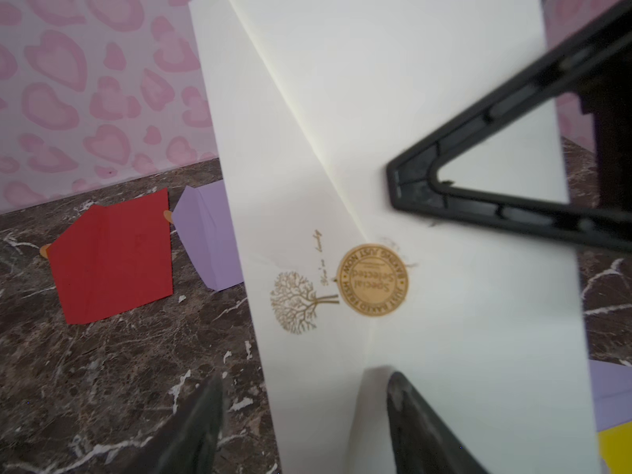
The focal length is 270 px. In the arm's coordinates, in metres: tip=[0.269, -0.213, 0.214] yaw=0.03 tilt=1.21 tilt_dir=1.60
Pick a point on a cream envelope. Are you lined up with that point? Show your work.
Cream envelope: pixel (333, 78)
Going straight down, the gripper lands at: (303, 386)
Offset right in the picture ≈ 0.011 m
Offset up in the picture ≈ 0.073 m
Picture right, in the arm's axes = (cos(yaw), sin(yaw)) = (cos(0.03), sin(0.03)) = (1.000, 0.030)
Picture up, in the arm's axes = (-sin(yaw), cos(yaw)) = (-0.030, 1.000)
Move = offset right × picture right + offset up × picture up = 0.011 × (1.000, 0.030) + 0.073 × (-0.030, 1.000) = (0.009, 0.073) m
Target = tip + move = (0.269, -0.213) + (0.009, 0.073) = (0.278, -0.140) m
Length of the move = √(0.009² + 0.073²) = 0.074 m
Lined up (within 0.02 m)? 0.074 ≥ 0.02, so no
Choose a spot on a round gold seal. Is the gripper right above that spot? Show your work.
Round gold seal: pixel (373, 279)
Going straight down, the gripper lands at: (303, 386)
Offset right in the picture ≈ 0.025 m
Offset up in the picture ≈ 0.025 m
Picture right, in the arm's axes = (cos(yaw), sin(yaw)) = (cos(0.03), sin(0.03)) = (1.000, 0.030)
Picture up, in the arm's axes = (-sin(yaw), cos(yaw)) = (-0.030, 1.000)
Move = offset right × picture right + offset up × picture up = 0.025 × (1.000, 0.030) + 0.025 × (-0.030, 1.000) = (0.024, 0.026) m
Target = tip + move = (0.269, -0.213) + (0.024, 0.026) = (0.293, -0.187) m
Length of the move = √(0.024² + 0.026²) = 0.035 m
Lined up (within 0.02 m)? 0.035 ≥ 0.02, so no
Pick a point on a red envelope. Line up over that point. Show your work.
Red envelope: pixel (110, 257)
Going straight down, the gripper lands at: (303, 386)
Offset right in the picture ≈ -0.287 m
Offset up in the picture ≈ 0.217 m
Picture right, in the arm's axes = (cos(yaw), sin(yaw)) = (cos(0.03), sin(0.03)) = (1.000, 0.030)
Picture up, in the arm's axes = (-sin(yaw), cos(yaw)) = (-0.030, 1.000)
Move = offset right × picture right + offset up × picture up = -0.287 × (1.000, 0.030) + 0.217 × (-0.030, 1.000) = (-0.294, 0.208) m
Target = tip + move = (0.269, -0.213) + (-0.294, 0.208) = (-0.025, -0.005) m
Length of the move = √((-0.294)² + 0.208²) = 0.360 m
Lined up to begin with (within 0.02 m)? 0.360 ≥ 0.02, so no
